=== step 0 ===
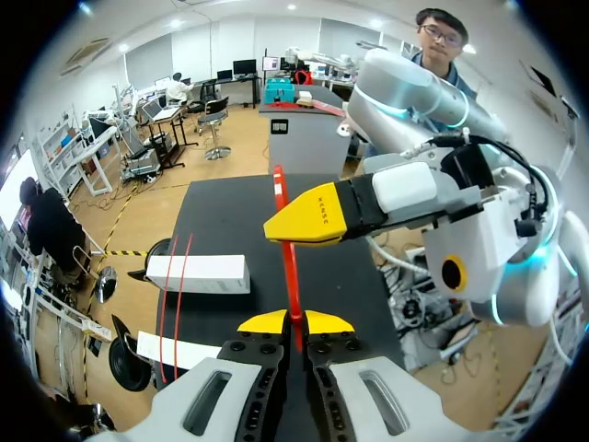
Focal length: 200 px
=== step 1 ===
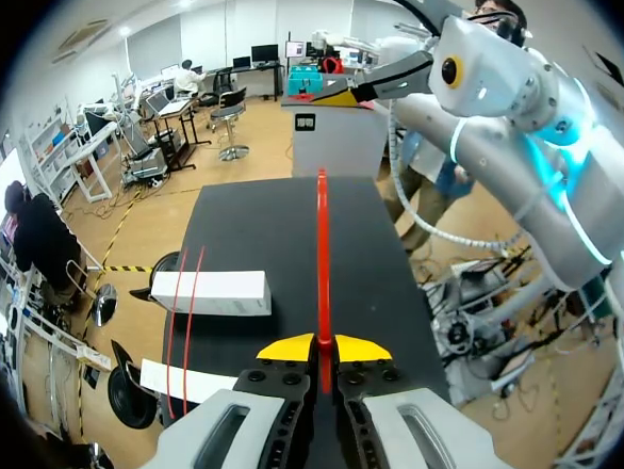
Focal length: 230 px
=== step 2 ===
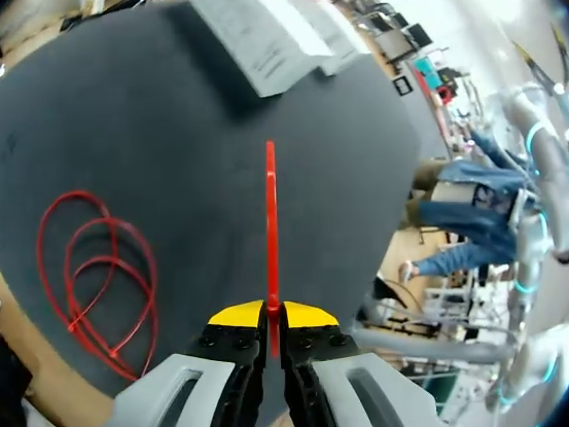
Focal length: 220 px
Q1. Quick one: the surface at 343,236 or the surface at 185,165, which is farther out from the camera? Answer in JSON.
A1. {"estimate": "surface at 343,236"}

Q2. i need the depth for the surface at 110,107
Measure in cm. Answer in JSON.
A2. {"estimate_cm": 16.5}

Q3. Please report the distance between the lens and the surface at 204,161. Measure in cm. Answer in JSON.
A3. {"estimate_cm": 23.4}

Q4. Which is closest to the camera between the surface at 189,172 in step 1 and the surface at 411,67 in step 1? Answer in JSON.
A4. {"estimate": "surface at 411,67 in step 1"}

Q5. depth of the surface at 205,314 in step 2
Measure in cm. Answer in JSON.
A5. {"estimate_cm": 21.1}

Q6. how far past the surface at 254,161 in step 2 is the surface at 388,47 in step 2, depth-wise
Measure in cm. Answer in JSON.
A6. {"estimate_cm": 300.0}

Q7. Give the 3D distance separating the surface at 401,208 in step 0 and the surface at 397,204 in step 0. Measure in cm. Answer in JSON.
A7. {"estimate_cm": 0.4}

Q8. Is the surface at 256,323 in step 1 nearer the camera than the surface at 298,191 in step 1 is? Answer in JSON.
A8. {"estimate": true}

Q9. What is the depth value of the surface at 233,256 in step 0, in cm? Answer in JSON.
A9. {"estimate_cm": 45.4}

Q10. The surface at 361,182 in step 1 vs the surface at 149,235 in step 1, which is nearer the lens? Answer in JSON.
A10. {"estimate": "surface at 361,182 in step 1"}

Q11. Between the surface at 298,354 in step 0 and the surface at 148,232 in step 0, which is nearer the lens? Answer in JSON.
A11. {"estimate": "surface at 298,354 in step 0"}

